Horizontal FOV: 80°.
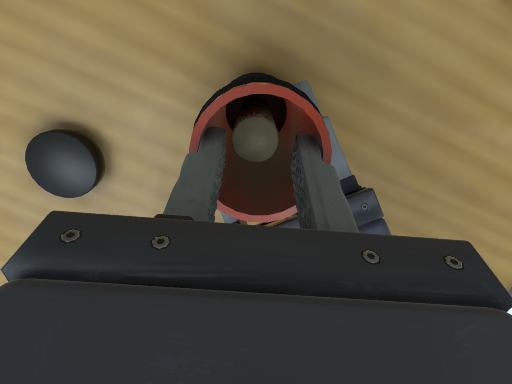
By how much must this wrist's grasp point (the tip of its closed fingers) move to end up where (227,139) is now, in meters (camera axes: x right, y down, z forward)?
(-0.026, -0.021, 0.095)

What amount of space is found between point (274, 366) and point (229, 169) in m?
0.160

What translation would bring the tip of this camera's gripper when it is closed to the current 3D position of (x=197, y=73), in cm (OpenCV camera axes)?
(-5.7, -8.9, 12.5)

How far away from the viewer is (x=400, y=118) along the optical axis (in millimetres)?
306

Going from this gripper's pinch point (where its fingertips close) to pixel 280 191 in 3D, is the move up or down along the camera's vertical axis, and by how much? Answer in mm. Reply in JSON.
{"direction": "down", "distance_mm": 24}

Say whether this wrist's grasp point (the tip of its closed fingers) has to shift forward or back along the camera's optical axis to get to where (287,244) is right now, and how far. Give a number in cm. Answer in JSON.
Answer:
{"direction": "back", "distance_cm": 8.8}

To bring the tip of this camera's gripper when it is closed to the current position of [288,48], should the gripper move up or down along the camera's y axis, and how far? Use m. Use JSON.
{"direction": "up", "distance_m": 0.109}

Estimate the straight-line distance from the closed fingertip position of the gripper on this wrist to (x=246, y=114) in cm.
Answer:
3.4

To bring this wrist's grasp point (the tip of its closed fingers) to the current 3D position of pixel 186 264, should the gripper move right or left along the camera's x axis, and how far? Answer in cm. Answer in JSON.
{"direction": "left", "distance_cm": 1.7}

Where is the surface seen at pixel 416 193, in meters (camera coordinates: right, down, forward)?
(0.179, 0.002, 0.338)

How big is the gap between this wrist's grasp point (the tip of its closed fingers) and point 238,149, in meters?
0.021

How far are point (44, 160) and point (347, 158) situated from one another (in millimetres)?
306

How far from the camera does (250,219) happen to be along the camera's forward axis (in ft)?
0.513

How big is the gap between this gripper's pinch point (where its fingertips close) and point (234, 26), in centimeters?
16.8

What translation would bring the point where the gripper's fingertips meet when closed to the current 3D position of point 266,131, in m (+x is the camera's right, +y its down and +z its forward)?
(0.004, -0.011, 0.013)

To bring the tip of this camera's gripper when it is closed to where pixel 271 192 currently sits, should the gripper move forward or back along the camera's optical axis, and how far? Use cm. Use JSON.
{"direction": "forward", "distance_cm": 1.9}

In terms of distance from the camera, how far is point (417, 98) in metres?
0.299

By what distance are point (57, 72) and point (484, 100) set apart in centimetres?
41.4

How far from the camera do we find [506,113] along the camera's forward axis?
0.305 metres

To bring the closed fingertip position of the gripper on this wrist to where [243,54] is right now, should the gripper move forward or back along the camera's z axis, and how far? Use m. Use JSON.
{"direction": "forward", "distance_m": 0.119}
